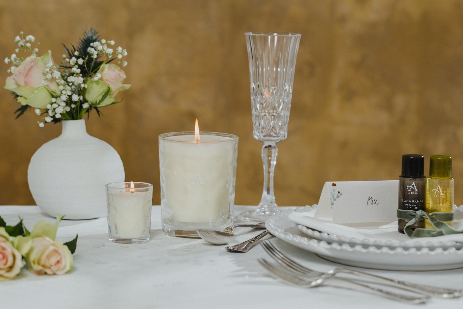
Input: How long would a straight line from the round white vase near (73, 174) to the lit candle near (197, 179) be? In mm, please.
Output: 176 millimeters.
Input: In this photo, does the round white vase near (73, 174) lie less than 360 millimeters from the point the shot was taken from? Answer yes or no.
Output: No.
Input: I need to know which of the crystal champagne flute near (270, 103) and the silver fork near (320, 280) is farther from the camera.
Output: The crystal champagne flute.
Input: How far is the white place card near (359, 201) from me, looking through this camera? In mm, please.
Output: 778 millimeters.
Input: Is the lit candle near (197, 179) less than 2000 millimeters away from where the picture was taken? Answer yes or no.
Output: Yes.
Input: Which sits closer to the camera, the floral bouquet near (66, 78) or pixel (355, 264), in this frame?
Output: Pixel (355, 264).
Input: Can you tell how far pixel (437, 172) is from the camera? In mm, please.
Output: 733 millimeters.
